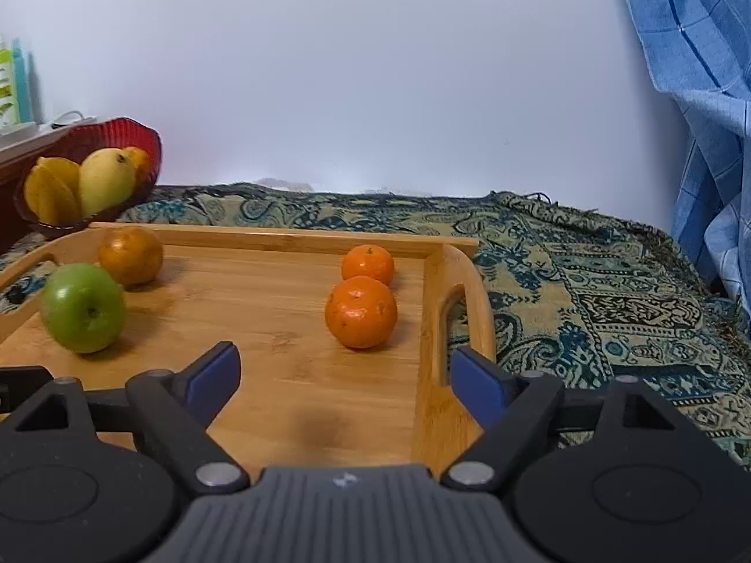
Q: Would pushing the tangerine located at (x=359, y=306) to the left, as seen from the camera, move it toward the green apple?
A: yes
Q: If the tangerine located at (x=359, y=306) tows the green apple behind it, which way is the pair heading in the image, right or left?
A: right
